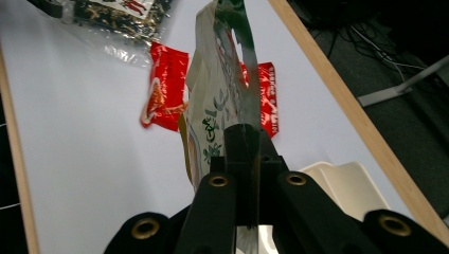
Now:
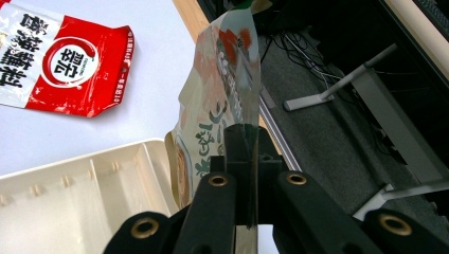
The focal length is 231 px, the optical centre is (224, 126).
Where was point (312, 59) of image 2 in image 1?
[383, 49]
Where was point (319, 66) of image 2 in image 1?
[391, 55]
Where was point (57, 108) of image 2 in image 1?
hidden
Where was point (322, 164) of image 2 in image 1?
[402, 162]
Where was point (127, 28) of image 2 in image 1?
[270, 64]
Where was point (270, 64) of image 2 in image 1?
[337, 59]
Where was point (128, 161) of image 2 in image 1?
hidden
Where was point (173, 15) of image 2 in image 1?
[290, 42]
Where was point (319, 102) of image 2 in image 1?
[394, 95]
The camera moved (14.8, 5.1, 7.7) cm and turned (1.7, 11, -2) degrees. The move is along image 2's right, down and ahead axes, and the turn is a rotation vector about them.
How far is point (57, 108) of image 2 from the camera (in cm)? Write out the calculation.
Same point in image 1: hidden, so can't triangulate
Depth ≈ 27.7 cm
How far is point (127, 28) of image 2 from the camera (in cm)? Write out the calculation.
Same point in image 1: (270, 64)
Lens distortion: small
Corrected for the turn = (270, 64) rotated by (-1.7, -11, 2) degrees = (227, 73)
Disparity in x = 227 − 127 = 100 px
Pixels from centre = 227 − 224 = 3 px
Depth = (focal length × move right − pixels from centre × move ahead) / disparity = (231 × 14.8 − 3 × 7.7) / 100 = (3418.8 − 23.1) / 100 = 3395.7 / 100 = 34.0 cm
